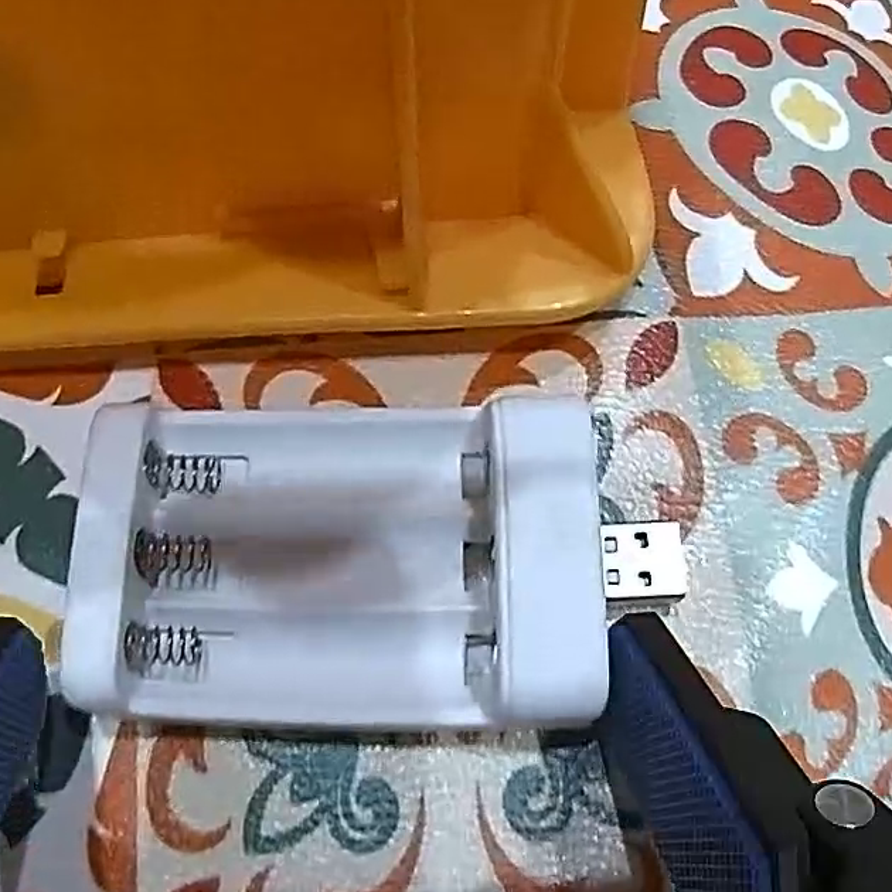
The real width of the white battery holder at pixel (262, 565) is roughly 1.9in.
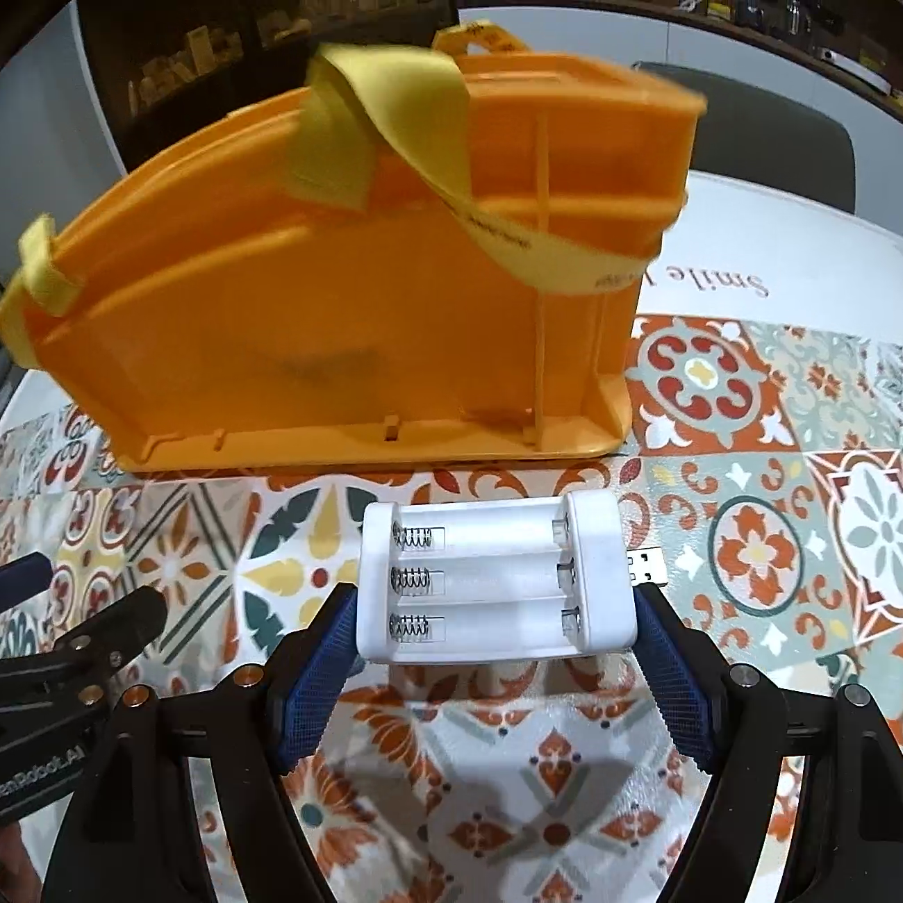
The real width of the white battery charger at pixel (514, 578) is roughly 1.8in.
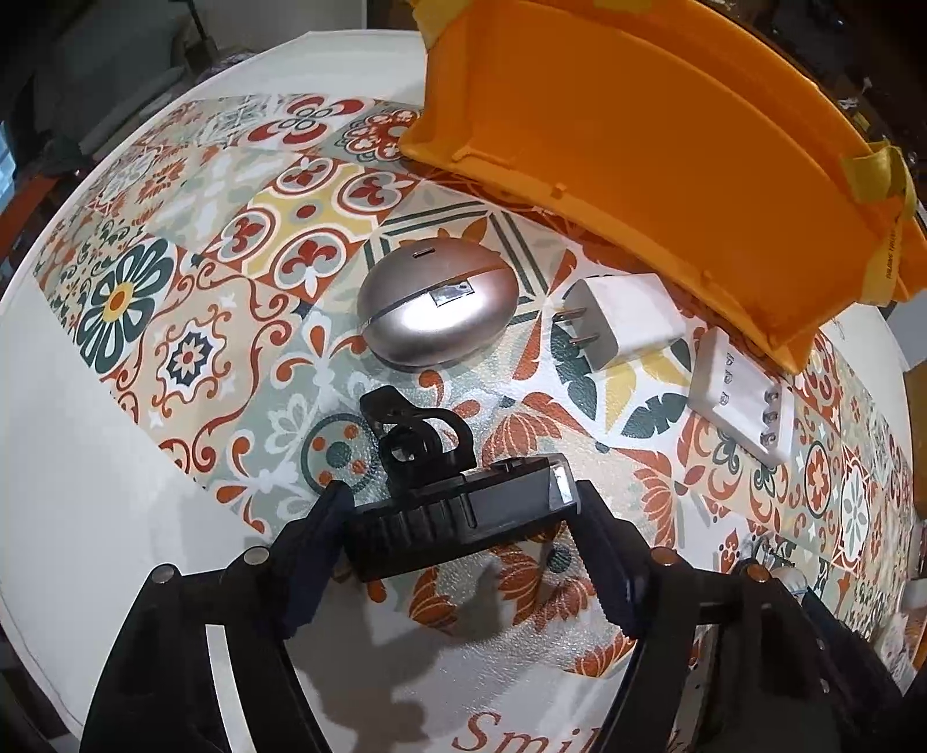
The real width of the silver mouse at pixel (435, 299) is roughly 2.4in.
